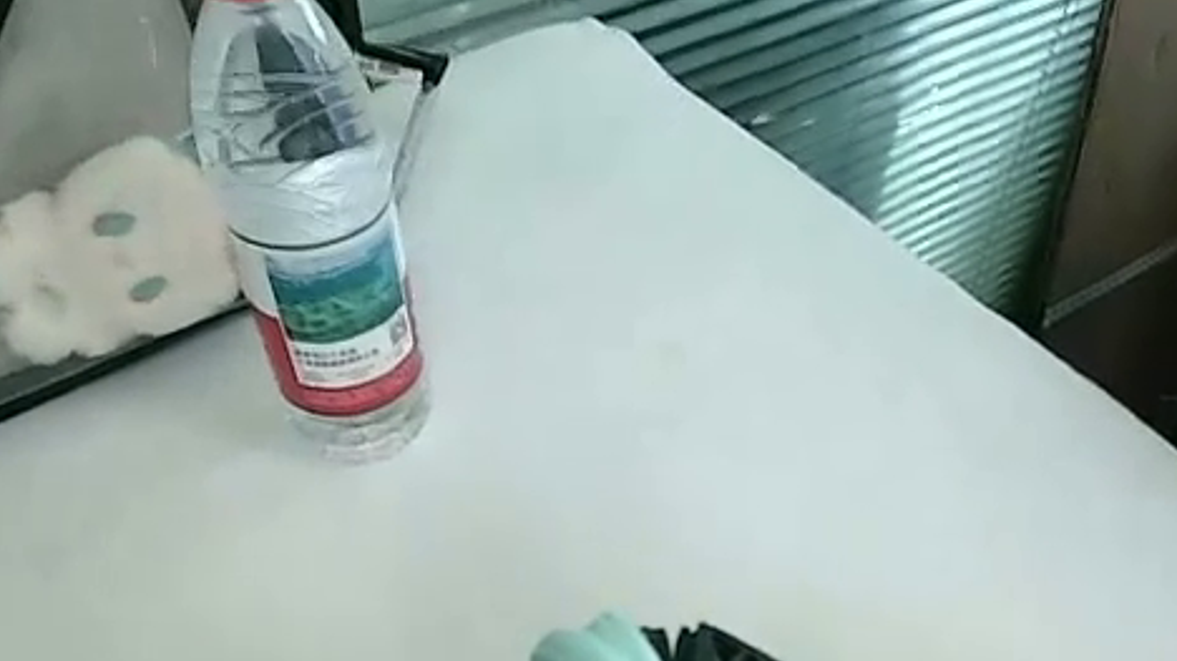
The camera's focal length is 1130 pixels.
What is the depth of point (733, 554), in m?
0.491
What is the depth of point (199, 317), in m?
0.497
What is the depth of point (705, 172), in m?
0.671
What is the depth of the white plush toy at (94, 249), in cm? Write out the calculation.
Actual size: about 6.8 cm
Endpoints: (61, 182), (138, 337)
Size in the image = sqrt((138 - 61)^2 + (337 - 182)^2) = 173 px
Depth = focal length * actual size / size in the image = 1130 * 6.8 / 173 = 44.4 cm
